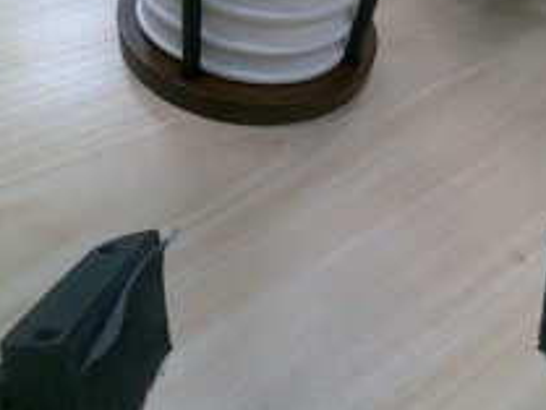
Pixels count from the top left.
Q: Quick one: depth of point column 184, row 184? Answer in millimeters.
A: Approx. 194mm.
Q: How much distance separates the camera from point column 218, row 288? Answer in millimeters.
A: Approx. 170mm.
Q: Estimate the camera's range to point column 406, row 157. Answer in millimeters.
A: Approx. 216mm.
Q: Estimate the distance between the camera and point column 306, row 340. Answer in millimeters.
A: Approx. 163mm.
Q: Guess how far point column 374, row 178 is from the lens. Answer in millimeters.
A: Approx. 207mm.
